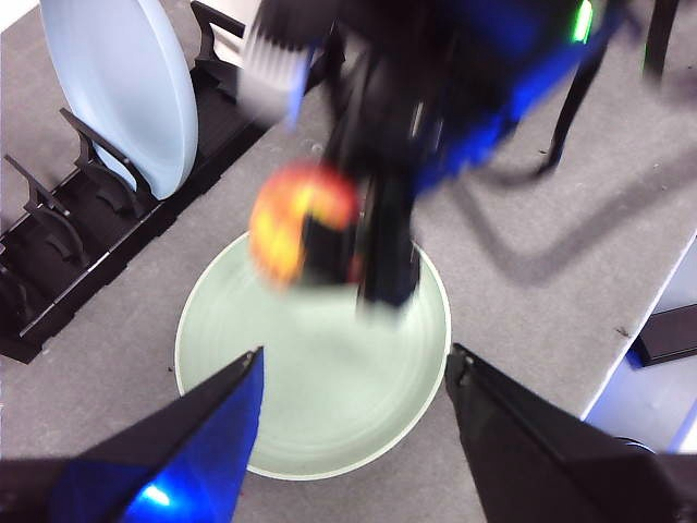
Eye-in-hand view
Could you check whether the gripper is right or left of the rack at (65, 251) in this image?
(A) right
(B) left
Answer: A
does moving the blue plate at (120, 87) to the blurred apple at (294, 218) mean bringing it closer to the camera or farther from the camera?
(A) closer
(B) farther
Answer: A
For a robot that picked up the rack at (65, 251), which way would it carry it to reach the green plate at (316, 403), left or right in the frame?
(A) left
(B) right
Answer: B
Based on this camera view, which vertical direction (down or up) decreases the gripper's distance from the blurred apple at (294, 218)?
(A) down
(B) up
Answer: B
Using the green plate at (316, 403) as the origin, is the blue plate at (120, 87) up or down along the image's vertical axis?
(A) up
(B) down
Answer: A
